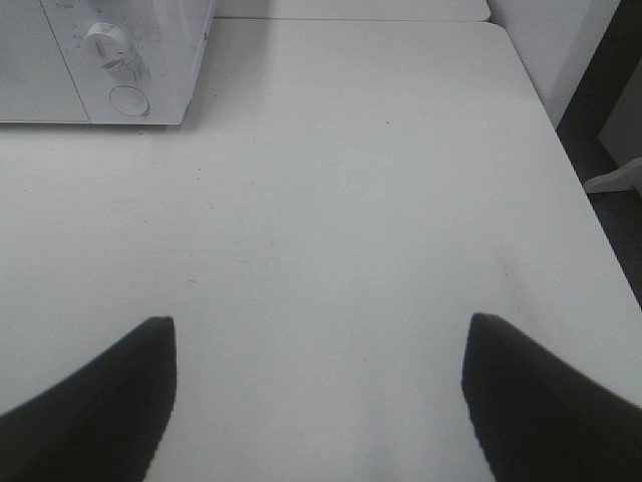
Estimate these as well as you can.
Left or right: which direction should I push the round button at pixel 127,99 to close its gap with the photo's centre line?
right

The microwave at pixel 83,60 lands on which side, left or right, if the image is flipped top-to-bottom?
left

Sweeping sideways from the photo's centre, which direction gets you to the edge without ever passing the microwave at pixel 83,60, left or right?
right

